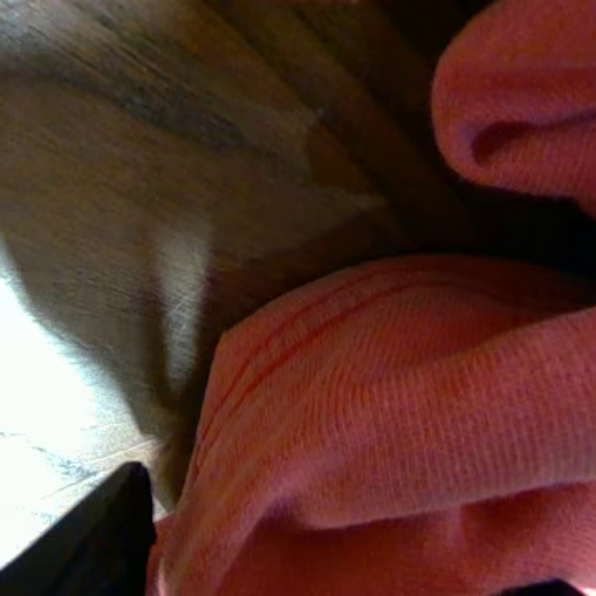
(1) Robot, how far are your fingertips from the red cloth seen at 484,431 in centimetres?
Solution: about 5.0 cm
